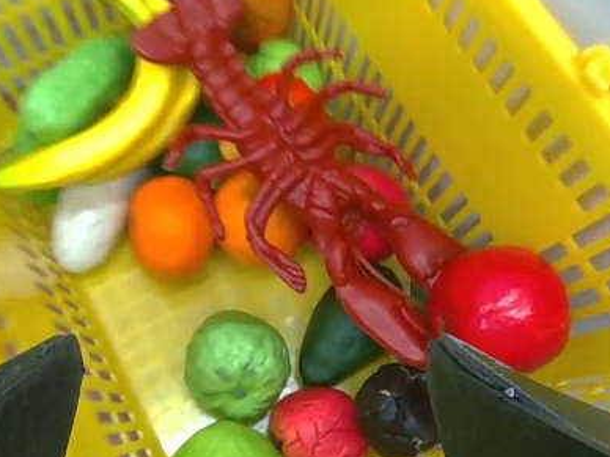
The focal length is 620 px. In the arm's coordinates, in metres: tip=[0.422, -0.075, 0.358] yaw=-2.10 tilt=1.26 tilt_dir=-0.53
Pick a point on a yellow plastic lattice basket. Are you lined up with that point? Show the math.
Yellow plastic lattice basket: pixel (496, 76)
Where the gripper would land if lowered straight down: (250, 453)
Gap right in the picture ≈ 0.134 m
Gap up in the picture ≈ 0.185 m
Picture right, in the arm's axes = (cos(yaw), sin(yaw)) = (cos(-2.10), sin(-2.10)) = (-0.505, -0.863)
Picture up, in the arm's axes = (-sin(yaw), cos(yaw)) = (0.863, -0.505)
Move = gap right * picture right + gap up * picture up = 0.134 * (-0.505, -0.863) + 0.185 * (0.863, -0.505) = (0.092, -0.209) m
Goal = tip + move = (0.422, -0.075) + (0.092, -0.209) = (0.514, -0.284) m
Distance to move = sqrt(0.092^2 + (-0.209)^2) = 0.228 m
Lined up (within 0.02 m)? 0.228 >= 0.02, so no
